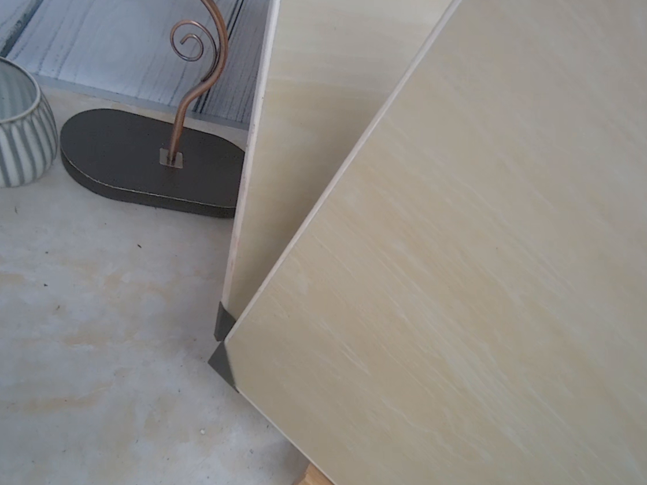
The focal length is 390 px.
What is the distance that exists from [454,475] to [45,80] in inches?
21.87

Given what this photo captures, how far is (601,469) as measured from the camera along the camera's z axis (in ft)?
0.568

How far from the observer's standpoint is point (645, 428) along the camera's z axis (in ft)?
0.530

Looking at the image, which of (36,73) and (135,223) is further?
(36,73)

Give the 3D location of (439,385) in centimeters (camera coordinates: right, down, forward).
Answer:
(5.8, 6.8, 19.1)

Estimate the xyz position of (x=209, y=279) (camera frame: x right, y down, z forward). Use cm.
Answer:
(-11.9, 3.8, 39.5)

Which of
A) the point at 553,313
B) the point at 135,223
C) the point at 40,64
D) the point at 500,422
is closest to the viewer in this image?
the point at 553,313

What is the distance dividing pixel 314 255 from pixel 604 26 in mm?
130

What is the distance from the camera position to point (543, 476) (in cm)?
18.5

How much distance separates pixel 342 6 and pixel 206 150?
0.308 metres

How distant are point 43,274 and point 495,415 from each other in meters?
0.357

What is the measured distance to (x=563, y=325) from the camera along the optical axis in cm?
16.2

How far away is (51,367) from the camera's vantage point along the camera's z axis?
0.923 ft

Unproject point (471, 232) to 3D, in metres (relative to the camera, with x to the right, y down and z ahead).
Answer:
(0.061, -0.003, 0.165)

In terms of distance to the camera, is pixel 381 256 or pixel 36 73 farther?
pixel 36 73

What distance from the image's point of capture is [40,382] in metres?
0.272

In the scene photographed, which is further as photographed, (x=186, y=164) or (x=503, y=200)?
(x=186, y=164)

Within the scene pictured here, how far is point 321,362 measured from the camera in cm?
21.6

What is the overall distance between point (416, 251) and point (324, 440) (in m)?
0.134

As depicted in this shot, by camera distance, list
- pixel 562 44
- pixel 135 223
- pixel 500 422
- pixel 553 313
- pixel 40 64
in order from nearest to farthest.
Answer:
1. pixel 562 44
2. pixel 553 313
3. pixel 500 422
4. pixel 135 223
5. pixel 40 64

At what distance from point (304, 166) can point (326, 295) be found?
9.1 centimetres

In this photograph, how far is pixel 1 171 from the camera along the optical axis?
0.325 meters

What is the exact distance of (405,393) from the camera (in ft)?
0.658
